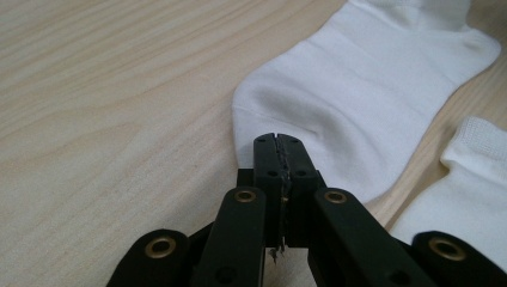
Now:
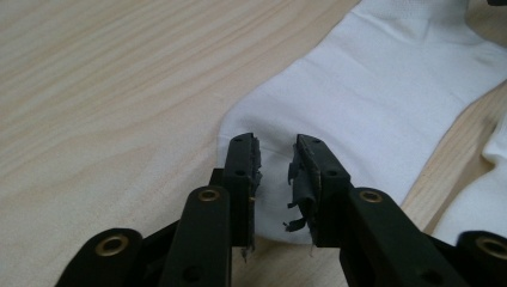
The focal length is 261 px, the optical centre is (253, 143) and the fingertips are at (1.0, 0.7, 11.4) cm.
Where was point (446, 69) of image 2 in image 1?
[436, 54]
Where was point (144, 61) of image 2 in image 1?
[132, 41]
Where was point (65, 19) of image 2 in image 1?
out of view
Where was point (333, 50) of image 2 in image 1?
[333, 34]
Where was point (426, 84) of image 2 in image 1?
[418, 67]
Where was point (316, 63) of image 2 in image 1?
[318, 45]
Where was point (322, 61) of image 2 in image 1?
[324, 43]
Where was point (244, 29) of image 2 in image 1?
[234, 14]
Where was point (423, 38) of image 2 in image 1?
[417, 25]
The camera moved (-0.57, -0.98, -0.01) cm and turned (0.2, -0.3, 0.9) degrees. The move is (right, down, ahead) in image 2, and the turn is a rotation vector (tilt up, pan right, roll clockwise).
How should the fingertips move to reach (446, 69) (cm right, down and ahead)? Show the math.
Same point in image 1: (436, 54)
Lens distortion: small
Corrected for the turn = (436, 54) rotated by (-0.2, 0.3, -0.9) degrees = (436, 52)
Disparity in y = 52 - 69 = -17 px
Pixels from centre = 52 - 143 = -91 px
Depth = (focal length * move down - pixels from centre * move ahead) / disparity = (261 * (-0.98) - (-91) * (-0.01)) / (-17) = (-255.78 - 0.91) / (-17) = -256.69 / (-17) = 15.1 cm
Right of the camera = (x - centre x) * depth / focal length = (446 - 253) * 15.1 / 261 = 11.2 cm
Down from the camera = (y - centre y) * depth / focal length = (69 - 143) * 15.1 / 261 = -4.3 cm
From the fingertips = (right, down, depth) - fingertips = (11.2, -4.3, 15.1) - (1.0, 0.7, 11.4) = (10.2, -5.0, 3.7) cm
If I closed now, would that point be between the fingertips? no
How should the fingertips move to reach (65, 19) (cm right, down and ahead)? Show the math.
Same point in image 1: out of view, so can't triangulate
Estimated depth ~ 14.7 cm
Right of the camera ~ -10.8 cm
Down from the camera ~ -7.1 cm
From the fingertips = (right, down, depth) - fingertips = (-10.8, -7.1, 14.7) - (1.0, 0.7, 11.4) = (-11.8, -7.8, 3.3) cm
If I closed now, would that point be between the fingertips? no
